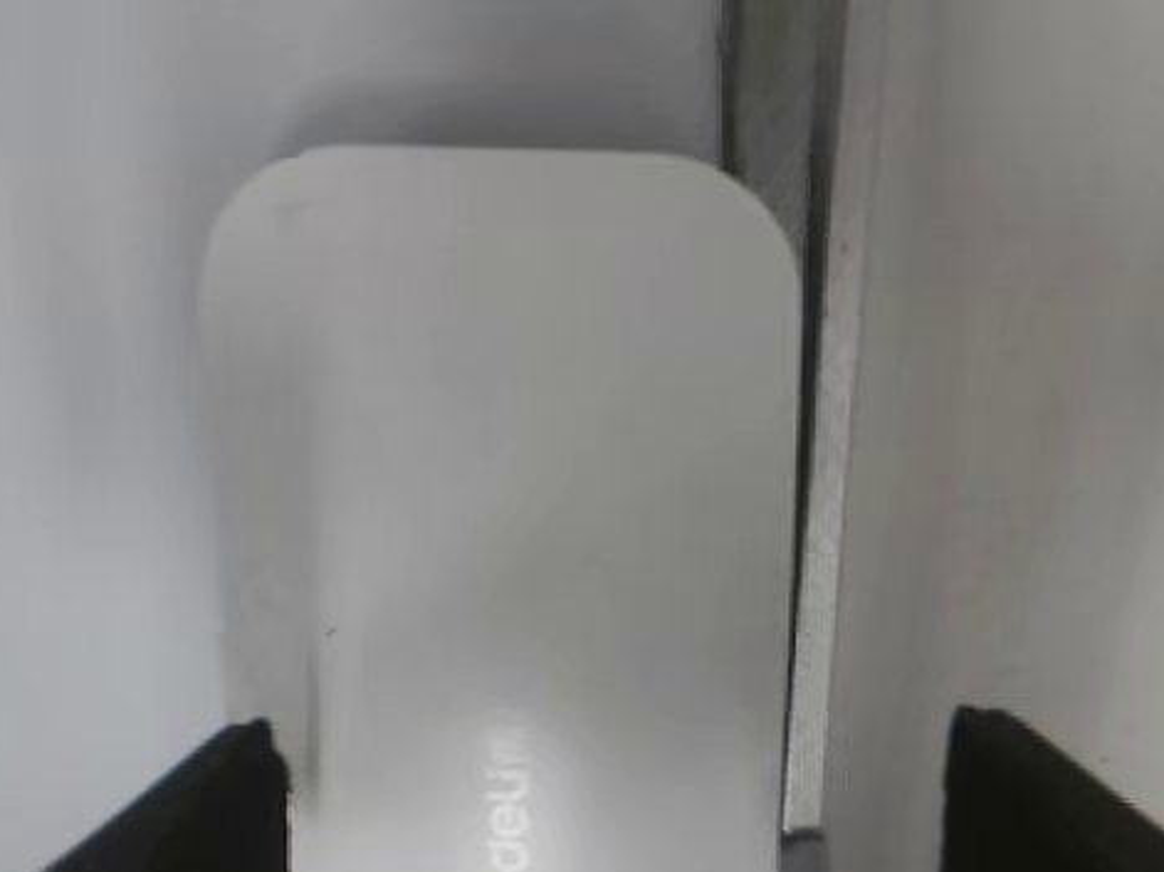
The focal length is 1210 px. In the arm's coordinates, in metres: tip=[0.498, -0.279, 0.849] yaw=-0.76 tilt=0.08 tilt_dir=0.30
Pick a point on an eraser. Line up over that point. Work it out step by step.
Eraser: pixel (520, 596)
Going straight down, the gripper lands at: (599, 708)
Gap right in the image ≈ -0.009 m
Gap up in the image ≈ 0.014 m
Image right, in the arm's axes = (cos(yaw), sin(yaw)) = (cos(-0.76), sin(-0.76)) = (0.725, -0.689)
Image up, in the arm's axes = (-sin(yaw), cos(yaw)) = (0.689, 0.725)
Move = gap right × image right + gap up × image up = -0.009 × (0.725, -0.689) + 0.014 × (0.689, 0.725) = (0.003, 0.016) m
New position = tip + move = (0.498, -0.279) + (0.003, 0.016) = (0.501, -0.263) m
Distance to move = √(0.003² + 0.016²) = 0.016 m
Lined up to begin with (within 0.02 m)? 0.016 < 0.02, so yes
